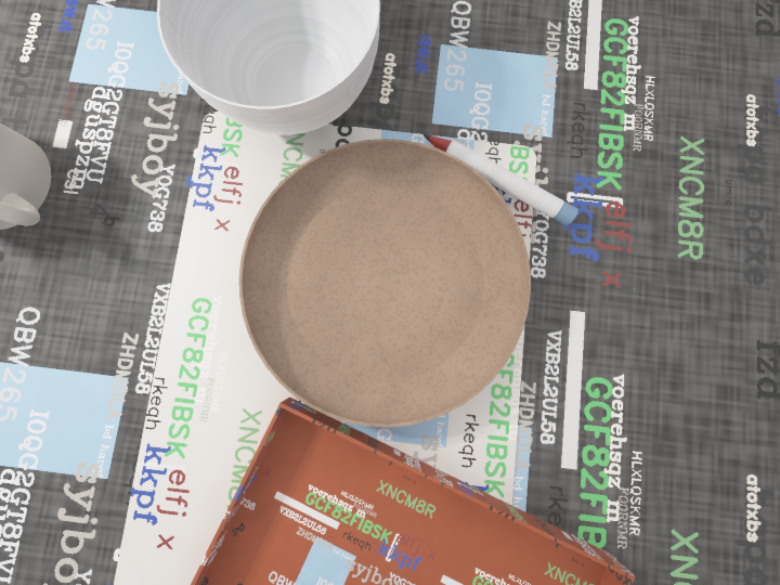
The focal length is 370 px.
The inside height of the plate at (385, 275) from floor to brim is 20 mm.
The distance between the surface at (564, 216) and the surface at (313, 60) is 219 mm.
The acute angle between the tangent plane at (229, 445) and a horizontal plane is 0°.
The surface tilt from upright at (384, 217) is 90°.
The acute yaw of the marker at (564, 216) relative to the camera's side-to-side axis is 31°.
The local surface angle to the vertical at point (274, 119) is 4°.
